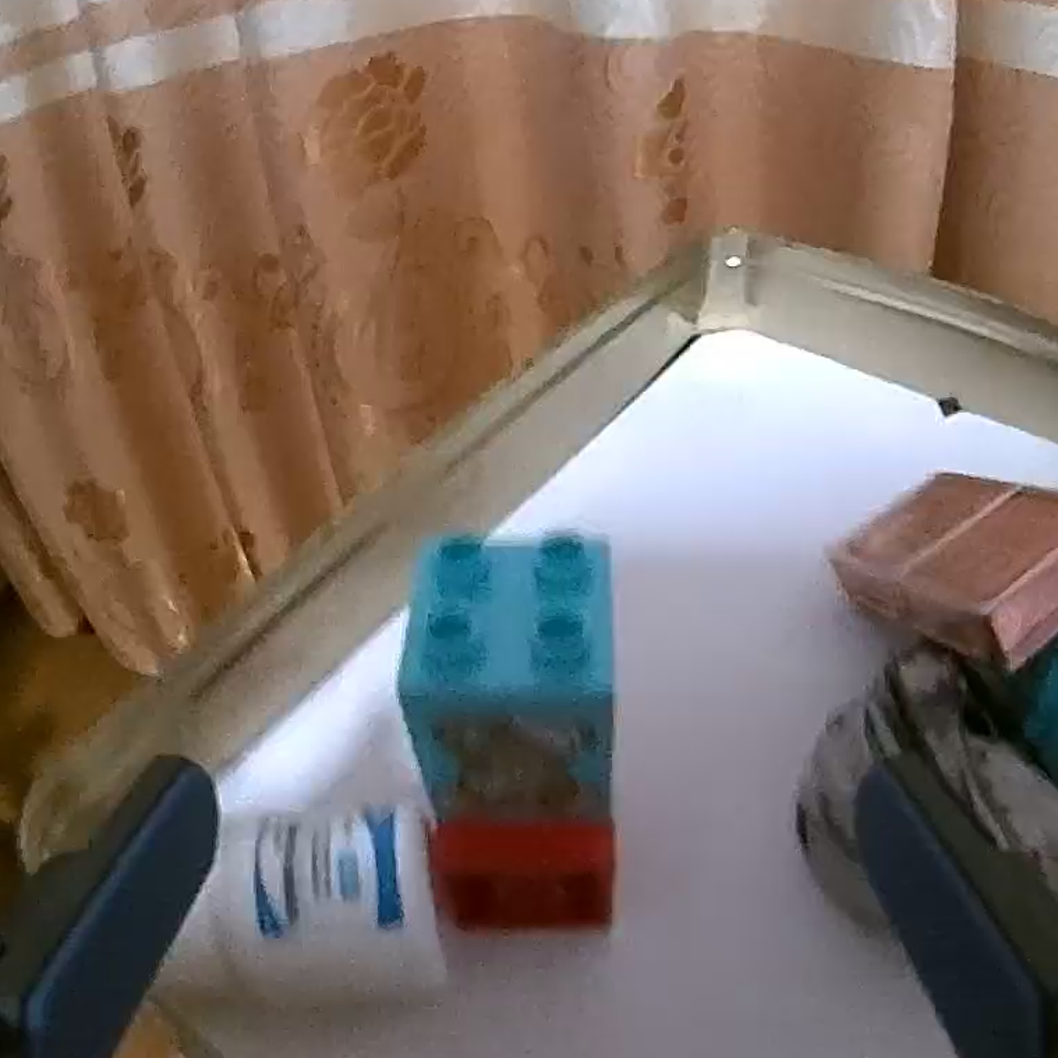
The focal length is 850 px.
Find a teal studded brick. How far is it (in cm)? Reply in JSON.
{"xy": [505, 657], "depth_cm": 12.3}
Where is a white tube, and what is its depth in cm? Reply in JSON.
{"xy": [312, 908], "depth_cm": 12.7}
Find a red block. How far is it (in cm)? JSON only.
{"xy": [498, 877], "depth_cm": 13.9}
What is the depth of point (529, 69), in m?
0.447
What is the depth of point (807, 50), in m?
0.362
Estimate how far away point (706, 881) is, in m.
0.162
